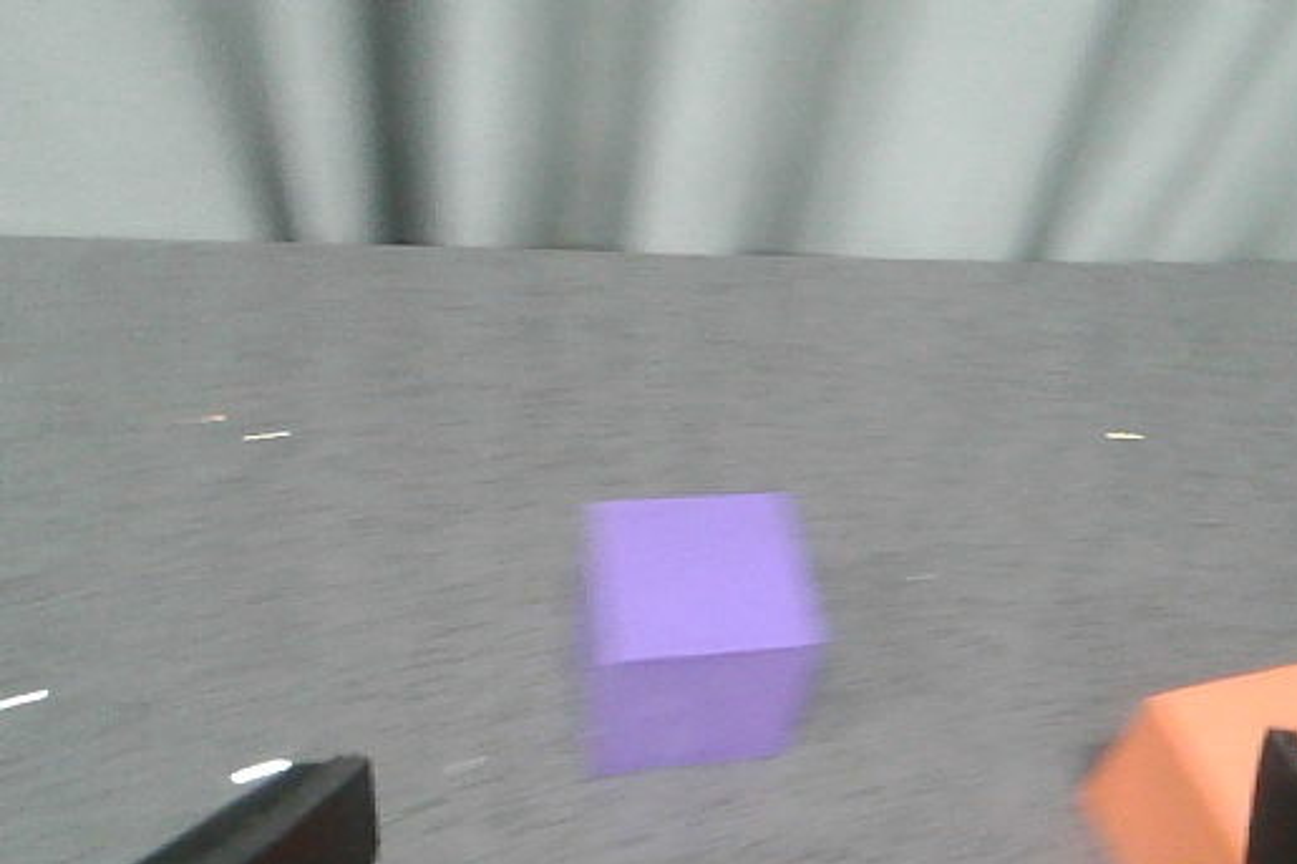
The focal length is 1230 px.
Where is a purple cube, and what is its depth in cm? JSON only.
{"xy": [701, 636], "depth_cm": 35.0}
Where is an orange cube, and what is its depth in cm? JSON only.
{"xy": [1167, 794], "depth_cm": 36.5}
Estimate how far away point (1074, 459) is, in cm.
52.3
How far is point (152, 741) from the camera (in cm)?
36.6
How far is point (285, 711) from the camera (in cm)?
38.0
